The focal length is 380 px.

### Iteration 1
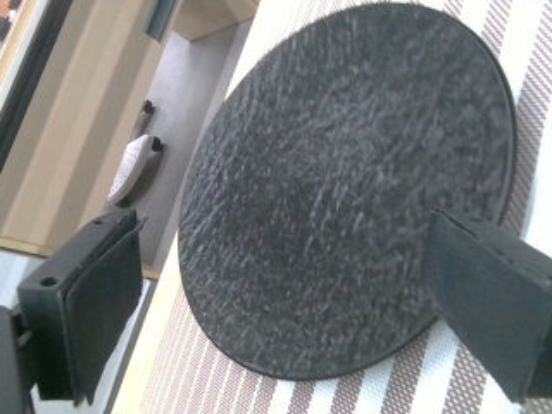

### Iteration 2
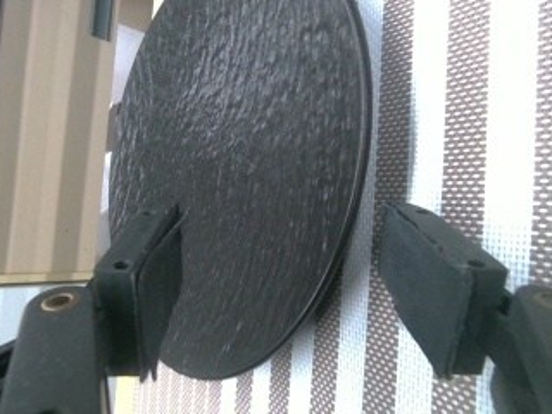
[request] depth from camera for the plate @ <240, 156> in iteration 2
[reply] Approximately 179 millimeters
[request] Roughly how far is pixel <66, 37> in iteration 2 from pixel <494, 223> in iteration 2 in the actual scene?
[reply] Approximately 1343 millimeters
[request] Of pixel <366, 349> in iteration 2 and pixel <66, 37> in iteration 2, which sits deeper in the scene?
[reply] Pixel <66, 37> in iteration 2
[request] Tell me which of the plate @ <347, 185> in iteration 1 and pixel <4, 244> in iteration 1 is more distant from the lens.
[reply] Pixel <4, 244> in iteration 1
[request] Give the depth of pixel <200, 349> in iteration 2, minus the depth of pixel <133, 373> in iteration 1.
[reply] -145 millimeters
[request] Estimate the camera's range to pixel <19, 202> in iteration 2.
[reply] Approximately 1036 millimeters
